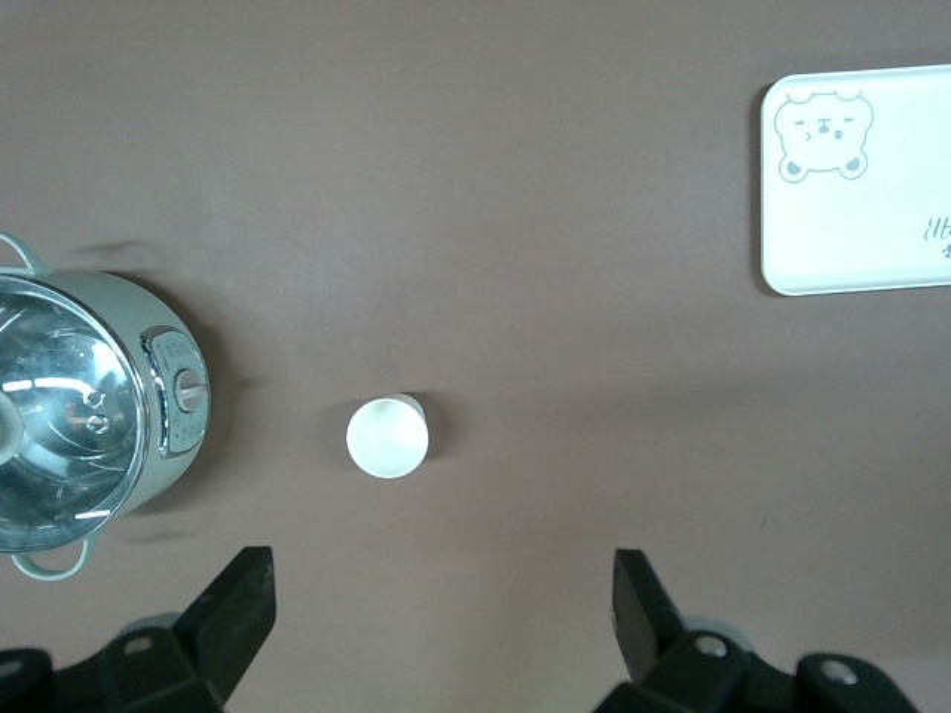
Q1. What is the depth value of the white cup located at (388, 434) in cm?
A1. 54.9 cm.

Q2. I need the width of the white cup located at (388, 434). I need it in cm.
A2. 7.6 cm.

